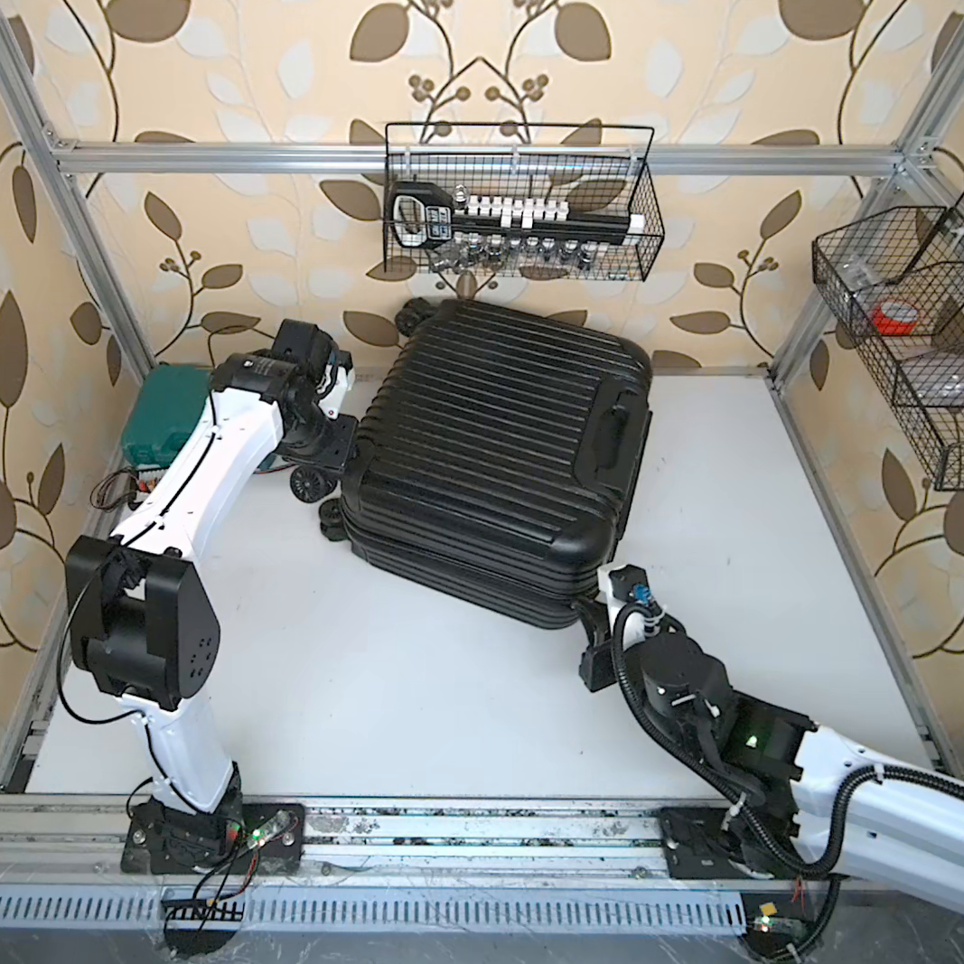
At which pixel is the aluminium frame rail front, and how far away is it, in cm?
(81, 838), 77.1 cm
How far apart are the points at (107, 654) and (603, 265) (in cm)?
73.6
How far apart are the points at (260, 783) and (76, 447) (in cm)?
56.7
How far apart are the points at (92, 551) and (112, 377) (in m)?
0.79
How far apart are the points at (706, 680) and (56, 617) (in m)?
0.89
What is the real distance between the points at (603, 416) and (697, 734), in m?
0.41
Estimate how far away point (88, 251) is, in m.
1.05
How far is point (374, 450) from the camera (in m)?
0.85
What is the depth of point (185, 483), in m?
0.53
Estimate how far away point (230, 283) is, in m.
1.13
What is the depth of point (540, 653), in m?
0.89
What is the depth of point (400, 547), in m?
0.88
